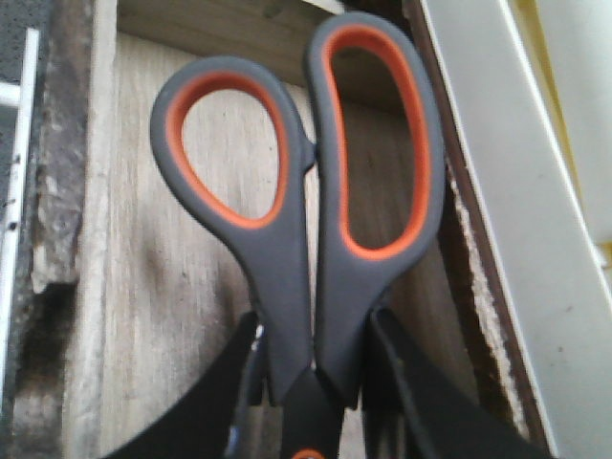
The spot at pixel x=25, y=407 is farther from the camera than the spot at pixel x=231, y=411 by 2.6 centimetres.
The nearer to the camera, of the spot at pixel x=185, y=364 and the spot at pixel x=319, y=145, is the spot at pixel x=319, y=145.
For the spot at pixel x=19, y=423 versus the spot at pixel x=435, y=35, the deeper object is the spot at pixel x=435, y=35.
